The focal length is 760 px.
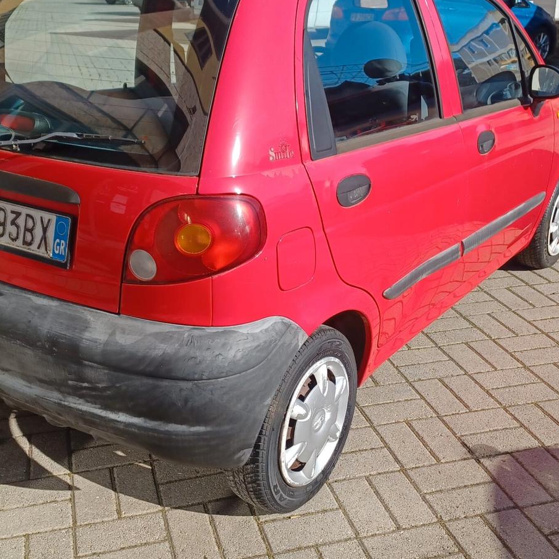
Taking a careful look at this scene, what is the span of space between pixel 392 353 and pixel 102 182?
4.98 feet

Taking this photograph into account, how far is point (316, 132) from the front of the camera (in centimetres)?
239

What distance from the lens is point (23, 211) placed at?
230 centimetres

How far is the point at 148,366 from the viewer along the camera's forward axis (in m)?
2.13

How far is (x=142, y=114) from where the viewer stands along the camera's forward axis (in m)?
2.24

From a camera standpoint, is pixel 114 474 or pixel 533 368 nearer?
pixel 114 474

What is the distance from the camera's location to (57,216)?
224cm

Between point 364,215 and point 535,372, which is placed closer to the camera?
point 364,215

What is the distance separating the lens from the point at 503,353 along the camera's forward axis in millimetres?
3871

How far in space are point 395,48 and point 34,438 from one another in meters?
2.10

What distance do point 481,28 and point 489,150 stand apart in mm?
624

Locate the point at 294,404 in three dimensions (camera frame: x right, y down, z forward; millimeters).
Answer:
(49, 412, 2521)

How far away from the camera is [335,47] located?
107 inches

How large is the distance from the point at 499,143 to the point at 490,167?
0.45 feet

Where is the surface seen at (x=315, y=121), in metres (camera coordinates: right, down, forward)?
(0.11, -0.50, 2.40)

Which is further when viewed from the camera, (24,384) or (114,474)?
(114,474)

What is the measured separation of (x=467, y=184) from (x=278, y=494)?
61.6 inches

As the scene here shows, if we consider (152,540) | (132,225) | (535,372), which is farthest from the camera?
(535,372)

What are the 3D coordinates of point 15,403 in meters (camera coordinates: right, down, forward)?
(-0.86, 0.41, 2.48)

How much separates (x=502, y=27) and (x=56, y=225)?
2.61 meters

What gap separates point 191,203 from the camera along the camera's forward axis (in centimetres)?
207

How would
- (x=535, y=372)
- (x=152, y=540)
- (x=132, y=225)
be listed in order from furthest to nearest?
(x=535, y=372), (x=152, y=540), (x=132, y=225)

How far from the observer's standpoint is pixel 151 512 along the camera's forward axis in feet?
8.78
